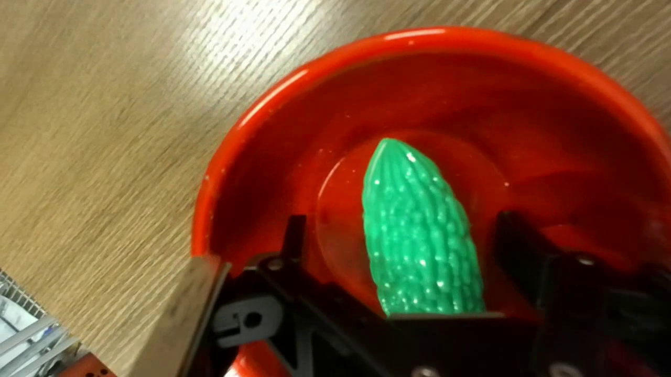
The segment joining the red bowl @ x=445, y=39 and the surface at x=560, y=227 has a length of 8.8 centimeters.
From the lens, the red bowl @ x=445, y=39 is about 10.2 centimeters away.
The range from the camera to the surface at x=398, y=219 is 14.4 centimeters.
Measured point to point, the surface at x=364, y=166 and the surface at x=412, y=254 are 4.3 centimeters apart.
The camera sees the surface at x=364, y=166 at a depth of 16.3 centimeters.
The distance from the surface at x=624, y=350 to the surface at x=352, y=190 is 10.5 centimeters.
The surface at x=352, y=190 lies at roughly 16.6 centimeters from the camera.
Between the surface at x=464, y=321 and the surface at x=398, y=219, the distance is 5.4 centimeters.
